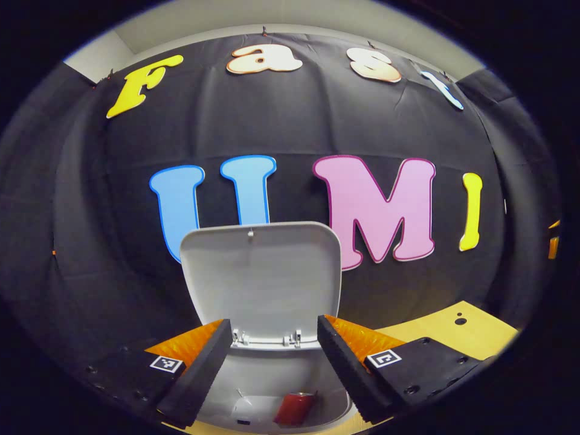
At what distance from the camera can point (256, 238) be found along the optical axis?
7.76 inches

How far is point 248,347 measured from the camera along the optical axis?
0.209m

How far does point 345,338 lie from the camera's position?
95 millimetres

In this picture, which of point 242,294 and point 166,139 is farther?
point 166,139

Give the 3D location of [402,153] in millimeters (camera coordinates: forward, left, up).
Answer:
(426, -304, 193)

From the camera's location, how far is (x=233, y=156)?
0.406 meters

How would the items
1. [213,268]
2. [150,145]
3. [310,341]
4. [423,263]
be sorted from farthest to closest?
[423,263]
[150,145]
[310,341]
[213,268]

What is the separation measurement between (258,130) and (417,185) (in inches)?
17.11

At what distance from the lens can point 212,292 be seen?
20.2 cm

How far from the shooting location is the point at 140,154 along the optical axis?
378 mm

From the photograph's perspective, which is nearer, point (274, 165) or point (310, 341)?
point (310, 341)

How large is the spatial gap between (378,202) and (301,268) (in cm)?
31.9

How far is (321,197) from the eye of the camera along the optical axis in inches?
16.97

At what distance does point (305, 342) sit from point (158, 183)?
19.32 inches

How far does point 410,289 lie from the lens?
48.1 centimetres

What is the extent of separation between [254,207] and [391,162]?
0.367 metres

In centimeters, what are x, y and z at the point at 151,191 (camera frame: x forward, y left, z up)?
(39.5, 35.0, 7.8)
